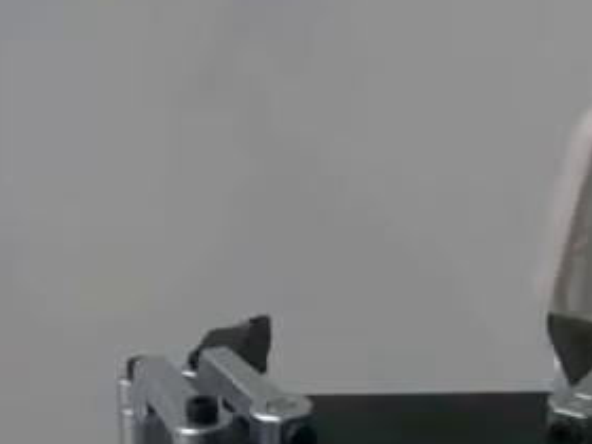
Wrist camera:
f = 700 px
From the look of it, the spot at [231, 199] is 619 mm from the camera.
The spot at [512, 328] lies at a distance from the spot at [546, 182] of about 137 mm.
The actual distance between the spot at [231, 199] and the spot at [193, 7] is close to 167 mm.
The estimated depth of the spot at [140, 91] from the camera is 603 mm.
The 3D distance between the spot at [246, 244] and the spot at [140, 91] comes to 159 mm.
